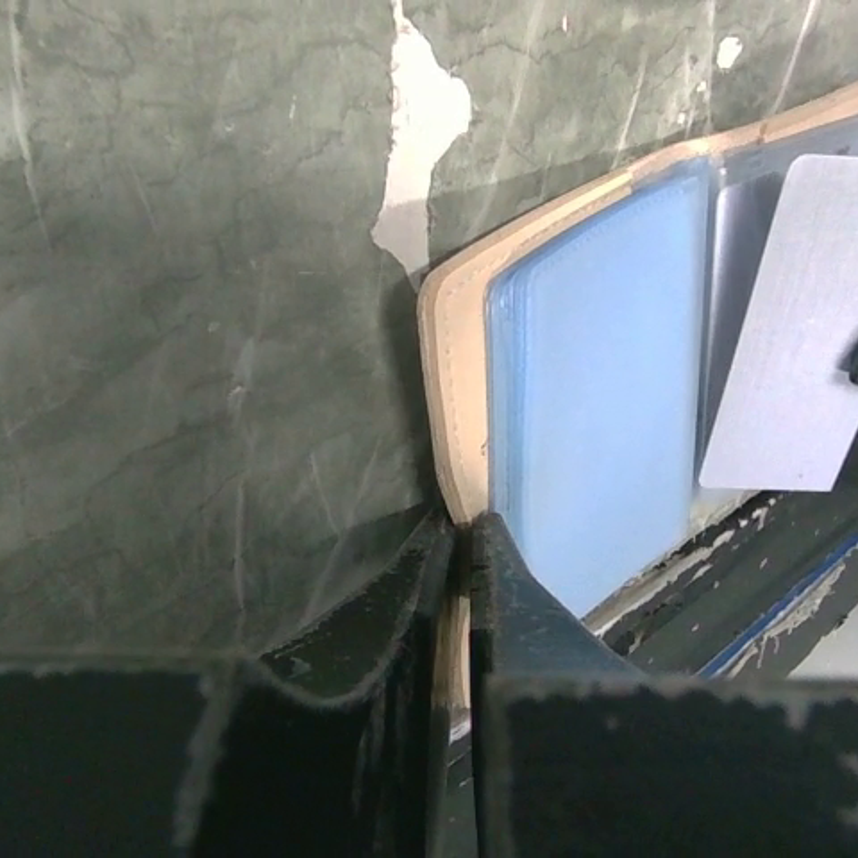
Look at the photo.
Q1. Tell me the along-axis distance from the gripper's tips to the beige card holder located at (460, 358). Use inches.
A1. The beige card holder located at (460, 358): 0.5 inches.

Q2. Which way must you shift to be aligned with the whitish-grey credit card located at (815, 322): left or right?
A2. From what I can see, right.

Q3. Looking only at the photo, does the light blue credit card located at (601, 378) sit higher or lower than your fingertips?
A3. The light blue credit card located at (601, 378) is higher in the photo.

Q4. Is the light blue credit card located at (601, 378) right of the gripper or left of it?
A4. Right, as far as I can tell.

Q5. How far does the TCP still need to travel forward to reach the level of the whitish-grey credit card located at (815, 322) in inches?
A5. About 1.9 inches.

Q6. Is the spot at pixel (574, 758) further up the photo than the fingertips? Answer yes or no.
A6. No.

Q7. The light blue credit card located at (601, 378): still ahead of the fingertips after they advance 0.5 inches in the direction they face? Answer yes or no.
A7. yes

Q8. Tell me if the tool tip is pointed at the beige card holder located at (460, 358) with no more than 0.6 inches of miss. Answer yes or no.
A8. no

